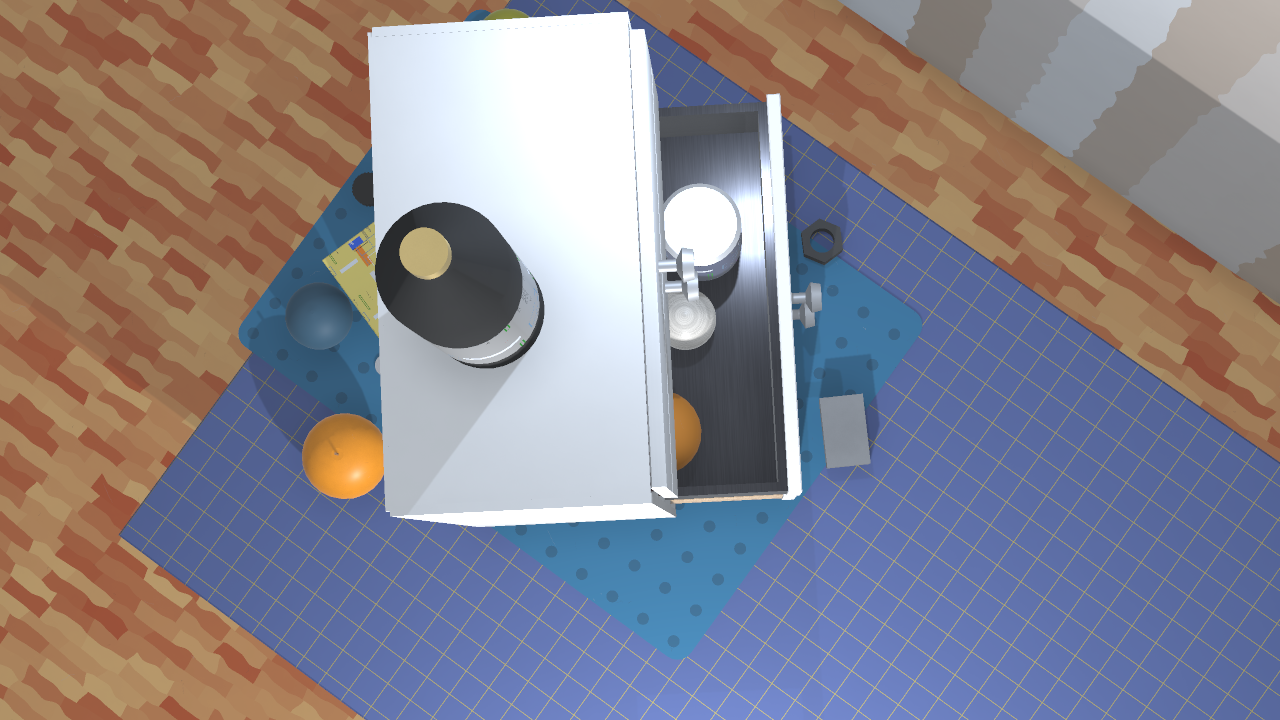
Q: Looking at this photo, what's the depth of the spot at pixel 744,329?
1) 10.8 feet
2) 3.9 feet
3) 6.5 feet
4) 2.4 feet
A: 3
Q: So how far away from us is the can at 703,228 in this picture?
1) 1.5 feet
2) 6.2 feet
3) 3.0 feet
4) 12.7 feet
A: 2
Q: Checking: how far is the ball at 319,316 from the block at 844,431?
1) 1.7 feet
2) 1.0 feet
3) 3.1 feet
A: 1
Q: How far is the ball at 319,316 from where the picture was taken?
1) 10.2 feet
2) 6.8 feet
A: 2
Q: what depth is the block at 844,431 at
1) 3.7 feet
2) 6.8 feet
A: 2
